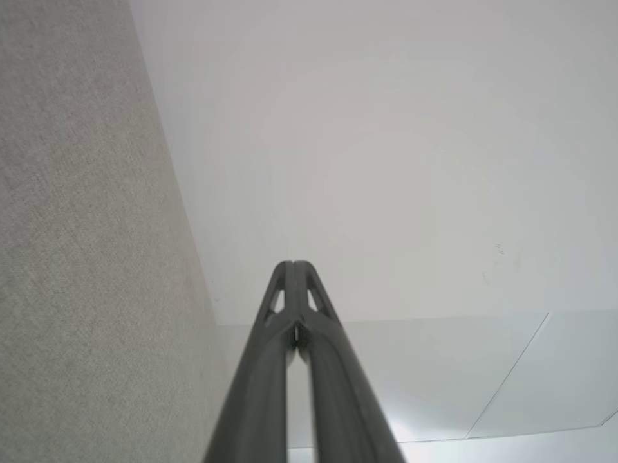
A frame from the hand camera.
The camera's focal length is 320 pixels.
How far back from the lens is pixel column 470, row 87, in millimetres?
453 mm.
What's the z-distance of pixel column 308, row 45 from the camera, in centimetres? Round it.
43 cm.
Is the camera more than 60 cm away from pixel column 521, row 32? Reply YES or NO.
NO.
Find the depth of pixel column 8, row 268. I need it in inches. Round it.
6 in.
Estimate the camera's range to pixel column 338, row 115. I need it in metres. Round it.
0.48 m.
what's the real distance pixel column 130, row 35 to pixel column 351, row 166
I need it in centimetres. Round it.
36 cm.
